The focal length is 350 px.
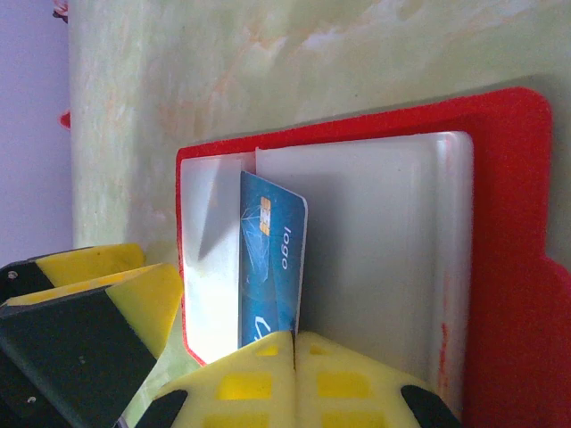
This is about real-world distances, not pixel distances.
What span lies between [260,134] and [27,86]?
0.61m

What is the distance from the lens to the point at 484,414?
0.228 feet

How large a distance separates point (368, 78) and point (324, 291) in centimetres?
5.8

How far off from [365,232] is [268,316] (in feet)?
0.15

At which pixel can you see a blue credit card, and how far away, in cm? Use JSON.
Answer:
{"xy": [272, 259], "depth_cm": 10.4}

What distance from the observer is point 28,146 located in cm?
55.6

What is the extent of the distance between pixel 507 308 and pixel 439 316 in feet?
0.04

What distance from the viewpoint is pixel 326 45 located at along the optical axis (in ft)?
0.33

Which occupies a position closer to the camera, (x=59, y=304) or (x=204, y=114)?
(x=59, y=304)

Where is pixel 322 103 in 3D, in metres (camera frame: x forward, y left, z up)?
(0.104, -0.010, 0.033)

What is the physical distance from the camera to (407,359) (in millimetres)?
78

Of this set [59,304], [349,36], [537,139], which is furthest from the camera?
[59,304]

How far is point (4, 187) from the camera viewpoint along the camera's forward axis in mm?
543

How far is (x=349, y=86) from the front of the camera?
95 mm

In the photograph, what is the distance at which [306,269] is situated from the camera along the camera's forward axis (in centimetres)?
10.2

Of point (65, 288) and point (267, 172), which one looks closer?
point (267, 172)

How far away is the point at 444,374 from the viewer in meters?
0.07

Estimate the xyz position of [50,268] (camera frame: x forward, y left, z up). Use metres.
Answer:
(0.216, 0.149, -0.034)
